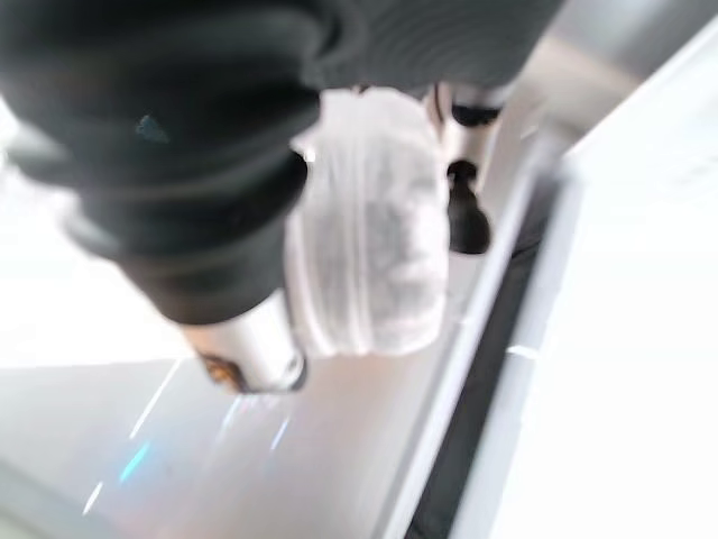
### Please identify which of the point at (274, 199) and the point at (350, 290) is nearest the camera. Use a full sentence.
Measured from the camera, the closer of the point at (274, 199) and the point at (350, 290) is the point at (274, 199).

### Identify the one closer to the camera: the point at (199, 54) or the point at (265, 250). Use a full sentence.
Between the point at (199, 54) and the point at (265, 250), the one that comes first in depth is the point at (199, 54).

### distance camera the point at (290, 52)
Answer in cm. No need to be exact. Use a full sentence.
The camera is separated from the point at (290, 52) by 5cm.

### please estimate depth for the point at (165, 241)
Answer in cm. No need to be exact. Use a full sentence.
Looking through the camera, the point at (165, 241) is about 6cm away.

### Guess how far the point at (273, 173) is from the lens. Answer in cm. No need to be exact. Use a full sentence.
The image puts the point at (273, 173) at a depth of 6cm.

